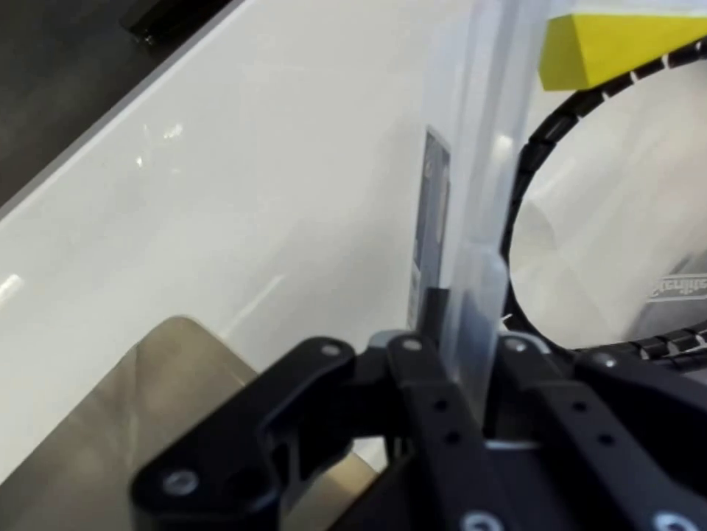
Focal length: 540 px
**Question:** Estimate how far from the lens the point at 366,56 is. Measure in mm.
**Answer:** Approx. 299 millimetres.

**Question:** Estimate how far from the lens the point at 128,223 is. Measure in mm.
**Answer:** Approx. 259 millimetres.

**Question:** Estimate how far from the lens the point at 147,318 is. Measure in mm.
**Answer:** Approx. 274 millimetres.

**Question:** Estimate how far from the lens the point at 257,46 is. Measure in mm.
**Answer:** Approx. 270 millimetres.

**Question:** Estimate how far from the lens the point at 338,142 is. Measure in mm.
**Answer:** Approx. 304 millimetres.

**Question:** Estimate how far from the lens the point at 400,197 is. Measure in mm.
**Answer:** Approx. 334 millimetres.

